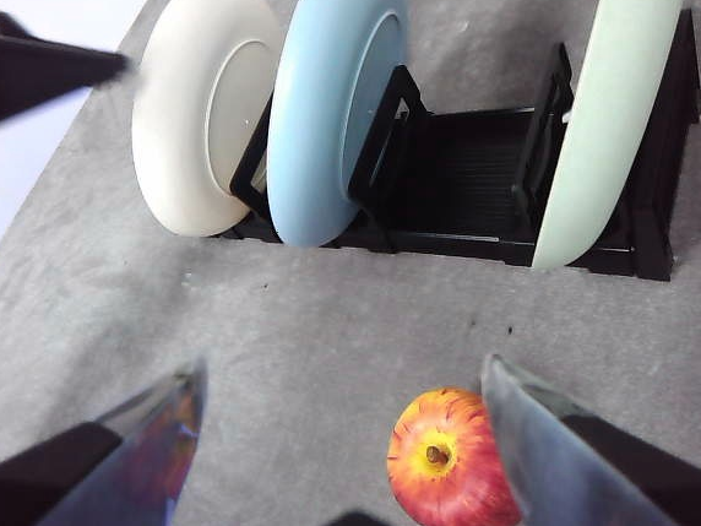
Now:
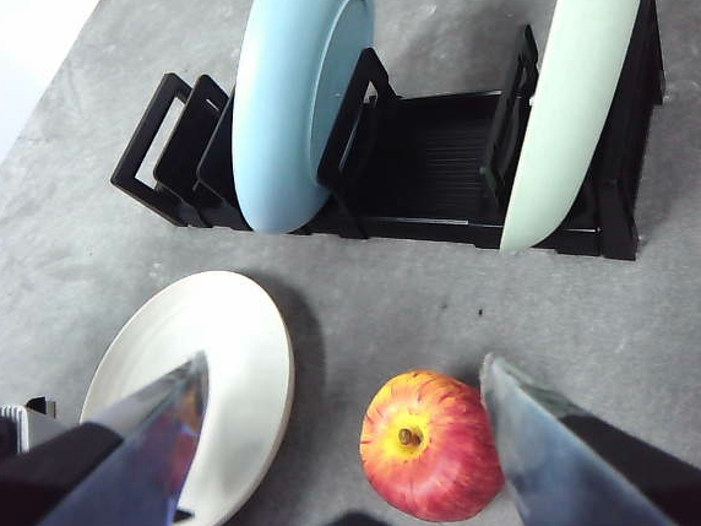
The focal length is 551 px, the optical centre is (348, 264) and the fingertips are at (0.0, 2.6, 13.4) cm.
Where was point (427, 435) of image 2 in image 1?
[455, 454]
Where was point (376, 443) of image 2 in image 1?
[404, 460]
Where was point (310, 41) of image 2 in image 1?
[345, 61]
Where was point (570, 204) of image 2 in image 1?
[604, 222]
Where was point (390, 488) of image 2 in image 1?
[417, 506]
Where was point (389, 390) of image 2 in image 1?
[417, 407]
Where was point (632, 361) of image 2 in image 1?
[666, 384]
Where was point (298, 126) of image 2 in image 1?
[330, 142]
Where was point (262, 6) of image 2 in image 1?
[300, 26]
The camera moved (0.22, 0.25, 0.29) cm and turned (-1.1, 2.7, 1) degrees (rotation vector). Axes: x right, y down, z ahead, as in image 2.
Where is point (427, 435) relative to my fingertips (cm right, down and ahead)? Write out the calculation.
Same point in image 1: (455, 454)
Lens distortion: small
With the camera's turn undone = (455, 454) rotated by (1.1, -2.7, -1) degrees = (431, 439)
Shift in x = 431 - 427 = 4 px, too small to triangulate
Depth ≈ 25.8 cm
Right of the camera = (x - centre x) · depth / focal length = (427 - 348) · 25.8 / 551 = 3.7 cm
Down from the camera = (y - centre y) · depth / focal length = (435 - 264) · 25.8 / 551 = 8.0 cm
Offset = (right, down, depth) - fingertips = (3.7, 8.0, 25.8) - (0.0, 2.6, 13.4) = (3.7, 5.4, 12.4) cm
Between the fingers? no
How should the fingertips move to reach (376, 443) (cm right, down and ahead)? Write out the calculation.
Same point in image 1: (404, 460)
Lens distortion: small
With the camera's turn undone = (404, 460) rotated by (1.1, -2.7, -1) degrees = (381, 447)
Shift in x = 381 - 376 = 5 px, too small to triangulate
Depth ≈ 27.0 cm
Right of the camera = (x - centre x) · depth / focal length = (376 - 348) · 27.0 / 551 = 1.4 cm
Down from the camera = (y - centre y) · depth / focal length = (443 - 264) · 27.0 / 551 = 8.8 cm
Offset = (right, down, depth) - fingertips = (1.4, 8.8, 27.0) - (0.0, 2.6, 13.4) = (1.4, 6.2, 13.6) cm
Between the fingers? no
